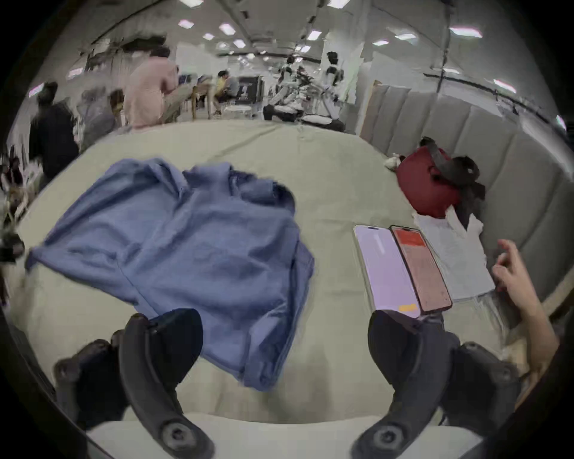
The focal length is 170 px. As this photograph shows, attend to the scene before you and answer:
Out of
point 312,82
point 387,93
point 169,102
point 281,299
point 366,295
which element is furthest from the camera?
point 312,82

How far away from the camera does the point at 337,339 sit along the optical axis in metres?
0.140

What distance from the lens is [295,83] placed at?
8.102 feet

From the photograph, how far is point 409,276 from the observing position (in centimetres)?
19.3

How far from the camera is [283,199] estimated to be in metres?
0.252

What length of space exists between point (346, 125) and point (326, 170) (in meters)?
3.248

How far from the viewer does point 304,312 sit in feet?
0.516

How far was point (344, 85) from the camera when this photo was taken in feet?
7.063

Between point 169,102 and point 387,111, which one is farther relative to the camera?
point 169,102

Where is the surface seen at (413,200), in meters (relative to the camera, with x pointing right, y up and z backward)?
(0.310, 0.072, -0.342)

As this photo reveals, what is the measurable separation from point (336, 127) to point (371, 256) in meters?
2.775

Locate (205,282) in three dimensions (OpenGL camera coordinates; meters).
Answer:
(-0.082, -0.053, -0.153)

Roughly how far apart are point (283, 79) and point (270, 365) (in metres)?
3.847

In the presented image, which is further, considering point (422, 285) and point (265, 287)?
point (422, 285)

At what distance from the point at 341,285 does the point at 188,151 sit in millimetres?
502

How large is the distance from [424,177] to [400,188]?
8.2 cm

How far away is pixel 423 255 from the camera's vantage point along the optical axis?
22.2 cm

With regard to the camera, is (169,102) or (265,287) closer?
(265,287)

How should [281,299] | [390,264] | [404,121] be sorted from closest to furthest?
1. [281,299]
2. [390,264]
3. [404,121]

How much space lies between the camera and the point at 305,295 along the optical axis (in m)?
0.164

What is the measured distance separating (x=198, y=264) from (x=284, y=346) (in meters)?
0.120

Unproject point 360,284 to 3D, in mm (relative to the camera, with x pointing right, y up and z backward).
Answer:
(87, -65, -185)

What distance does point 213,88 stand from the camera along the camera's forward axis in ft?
8.782
